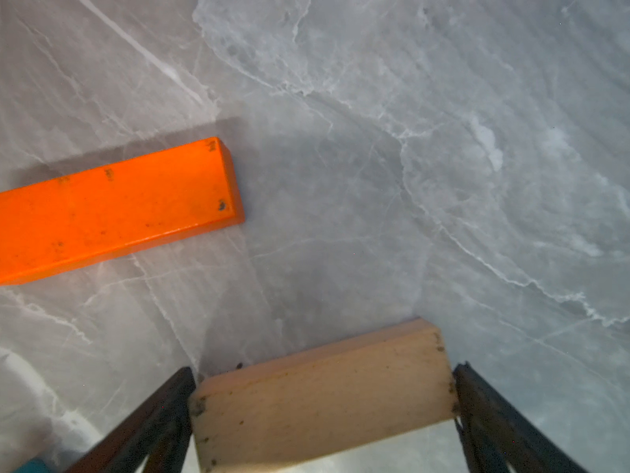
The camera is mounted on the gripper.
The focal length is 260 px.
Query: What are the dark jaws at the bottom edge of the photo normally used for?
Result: They are used for gripping and holding objects.
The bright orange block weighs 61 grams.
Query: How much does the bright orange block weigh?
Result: The bright orange block weighs 61 grams.
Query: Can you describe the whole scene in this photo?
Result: A bright orange block and a plain wooden block are on a grey surface with white, marble-like veins. The wooden block is between two dark gripper jaws at the bottom. A bit of something teal shows in the bottom left corner.
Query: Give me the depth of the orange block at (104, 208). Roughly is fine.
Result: 4 inches
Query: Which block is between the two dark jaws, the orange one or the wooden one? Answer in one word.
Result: Wooden
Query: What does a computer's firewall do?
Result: A firewall monitors network traffic and blocks connections that its rules do not allow.
